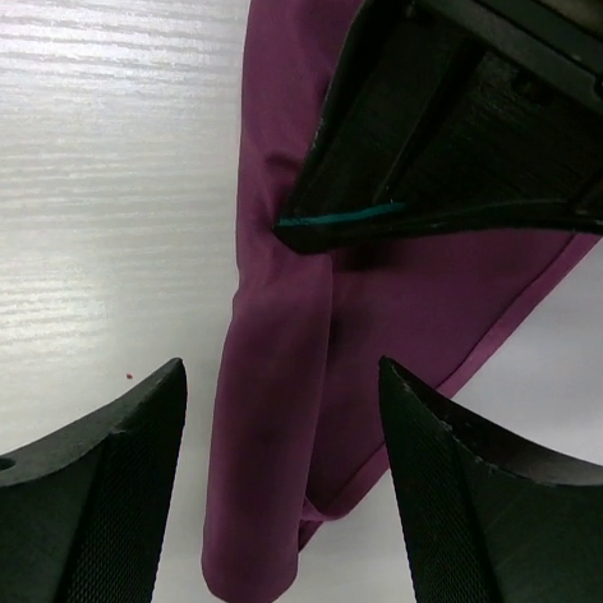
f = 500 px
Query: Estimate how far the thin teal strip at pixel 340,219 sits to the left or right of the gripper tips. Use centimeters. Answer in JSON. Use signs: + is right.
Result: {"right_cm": 1.7}
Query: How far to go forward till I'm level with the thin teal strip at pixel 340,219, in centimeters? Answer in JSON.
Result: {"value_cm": 2.7}
